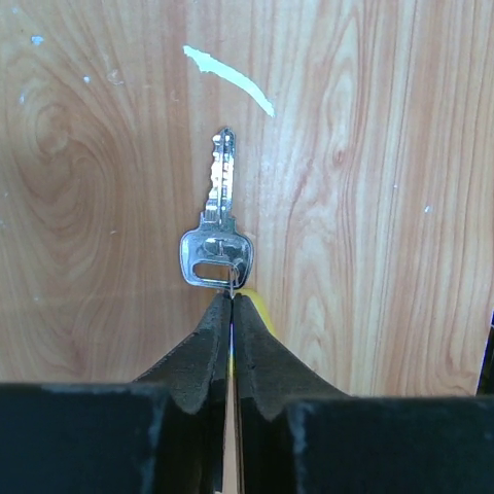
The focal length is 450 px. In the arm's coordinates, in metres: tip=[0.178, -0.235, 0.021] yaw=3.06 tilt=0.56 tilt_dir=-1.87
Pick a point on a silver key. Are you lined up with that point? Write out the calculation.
Silver key: at (214, 244)
Going straight down, the gripper lands at: (228, 288)
Gap right in the picture ≈ -0.004 m
Gap up in the picture ≈ 0.017 m
Picture right, in the arm's axes = (cos(yaw), sin(yaw)) = (cos(3.06), sin(3.06)) = (-0.997, 0.082)
Picture up, in the arm's axes = (-sin(yaw), cos(yaw)) = (-0.082, -0.997)
Move = gap right × picture right + gap up × picture up = -0.004 × (-0.997, 0.082) + 0.017 × (-0.082, -0.997) = (0.003, -0.017) m
Goal = tip + move = (0.178, -0.235) + (0.003, -0.017) = (0.181, -0.252) m
Length of the move = √(0.003² + (-0.017)²) = 0.017 m
Lined up (within 0.02 m)? 0.017 < 0.02, so yes
